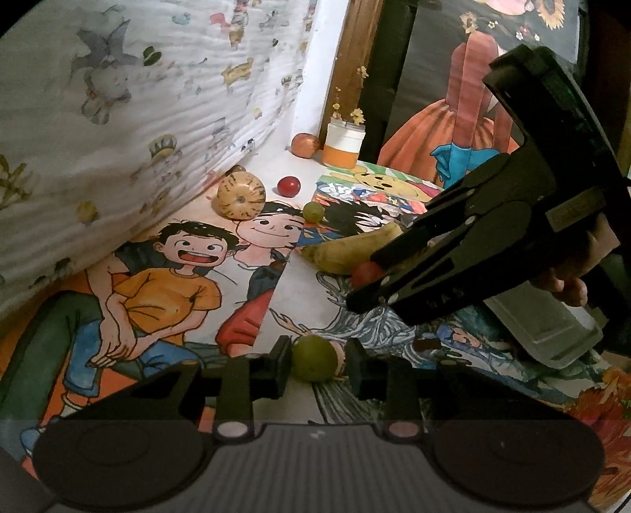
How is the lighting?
The scene is rather dim, with dark shadows around the black grippers.

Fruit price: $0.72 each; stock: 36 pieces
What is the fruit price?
$0.72 each

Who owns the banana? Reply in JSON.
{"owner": null, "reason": "can't tell from the photo"}

What depth would a depth sensor at the camera report for the orange-and-white jar at column 342, row 146? Use a full sentence.
The camera is 572 millimetres from the orange-and-white jar at column 342, row 146.

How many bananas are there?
One banana

